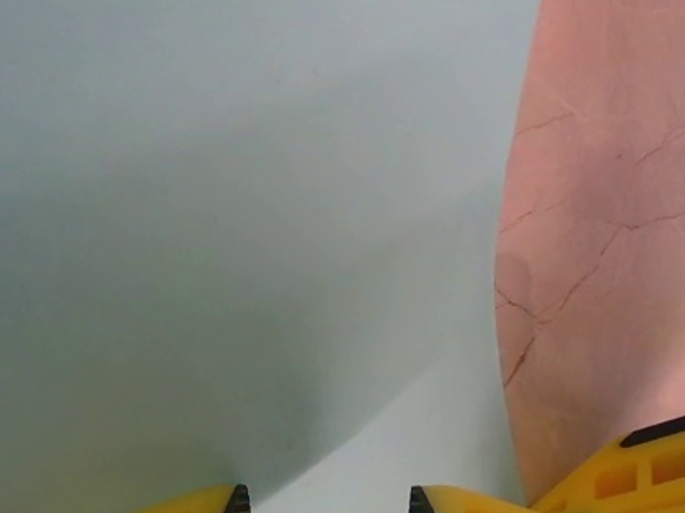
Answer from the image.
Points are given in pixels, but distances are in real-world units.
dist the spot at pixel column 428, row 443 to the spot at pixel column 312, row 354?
I get 37 mm.
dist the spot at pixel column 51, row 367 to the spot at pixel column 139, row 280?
I get 15 mm.
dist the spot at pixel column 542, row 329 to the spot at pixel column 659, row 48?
I get 75 mm.
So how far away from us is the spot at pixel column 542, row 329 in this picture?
Around 143 mm.
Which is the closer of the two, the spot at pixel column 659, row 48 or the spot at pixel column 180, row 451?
The spot at pixel column 180, row 451 is nearer.
